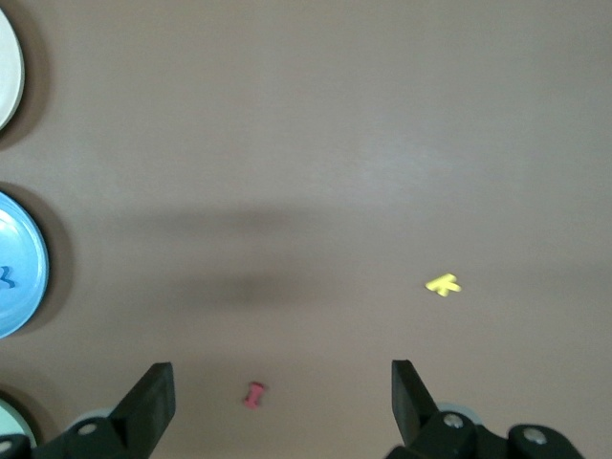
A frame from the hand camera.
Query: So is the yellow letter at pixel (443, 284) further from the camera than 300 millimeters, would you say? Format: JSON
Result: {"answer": true}
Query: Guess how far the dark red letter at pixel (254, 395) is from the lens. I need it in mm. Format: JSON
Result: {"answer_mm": 463}
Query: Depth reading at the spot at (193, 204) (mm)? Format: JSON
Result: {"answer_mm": 445}
